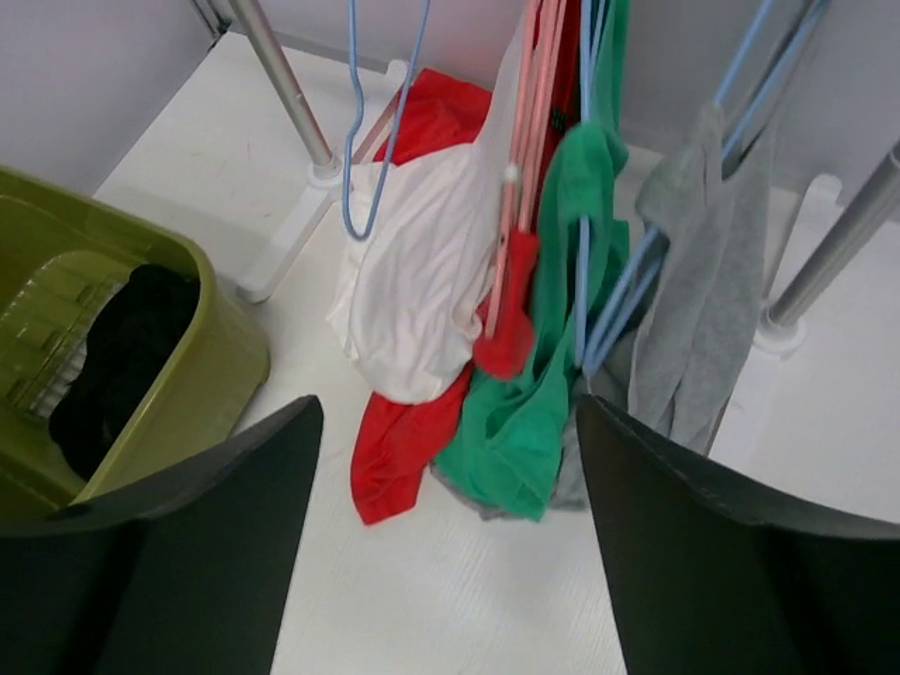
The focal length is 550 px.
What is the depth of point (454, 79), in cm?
70.5
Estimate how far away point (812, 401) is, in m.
0.51
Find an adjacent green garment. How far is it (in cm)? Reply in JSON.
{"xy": [501, 457], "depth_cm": 46.6}
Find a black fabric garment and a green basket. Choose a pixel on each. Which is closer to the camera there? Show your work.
Black fabric garment: pixel (135, 331), depth ≈ 51.6 cm
Green basket: pixel (71, 249), depth ≈ 65.9 cm
Comparison: 51.6 < 65.9
Answer: black fabric garment
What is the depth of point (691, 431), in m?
0.48
